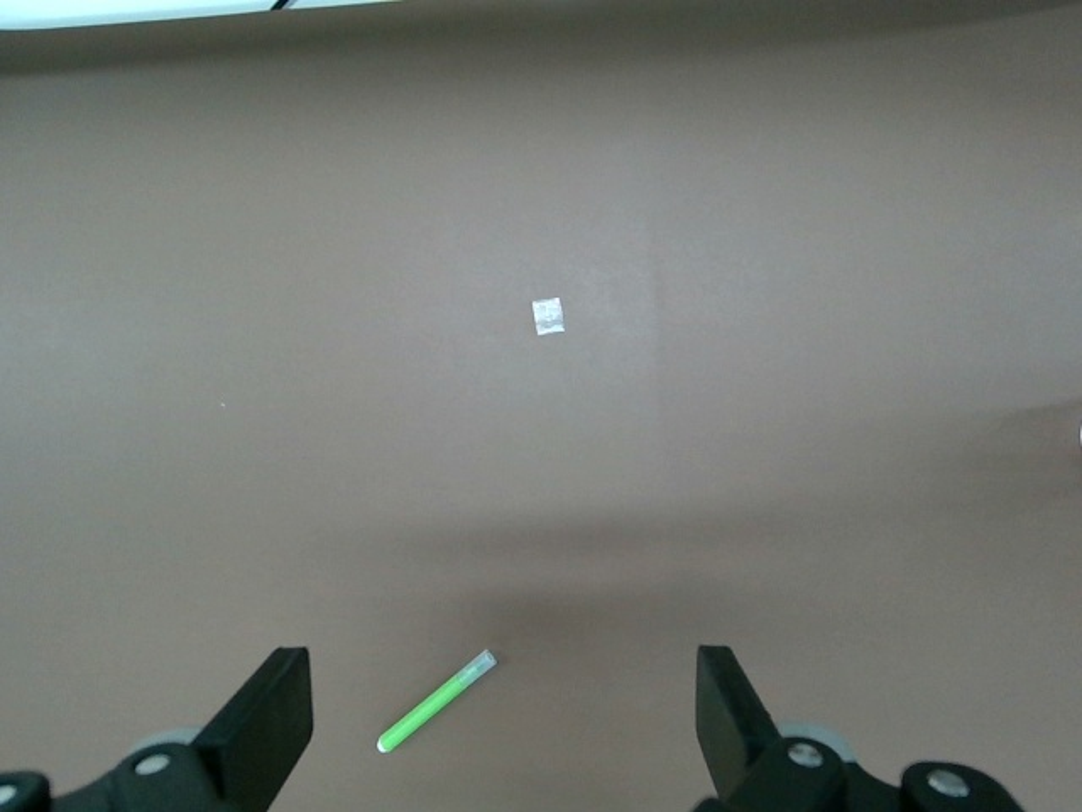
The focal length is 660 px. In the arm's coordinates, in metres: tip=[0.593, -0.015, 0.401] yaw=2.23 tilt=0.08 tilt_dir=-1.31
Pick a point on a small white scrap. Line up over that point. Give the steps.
Small white scrap: at (546, 318)
Spot straight below the gripper: (568, 456)
Error right in the image ≈ -0.016 m
Error up in the image ≈ 0.120 m
Image right, in the arm's axes = (cos(yaw), sin(yaw)) = (cos(2.23), sin(2.23)) = (-0.612, 0.790)
Image up, in the arm's axes = (-sin(yaw), cos(yaw)) = (-0.790, -0.612)
Move = error right × image right + error up × image up = -0.016 × (-0.612, 0.790) + 0.120 × (-0.790, -0.612) = (-0.085, -0.086) m
Target = tip + move = (0.593, -0.015) + (-0.085, -0.086) = (0.508, -0.101) m
Distance to move = √((-0.085)² + (-0.086)²) = 0.121 m
Lined up before moving (within 0.02 m)? 0.121 ≥ 0.02, so no
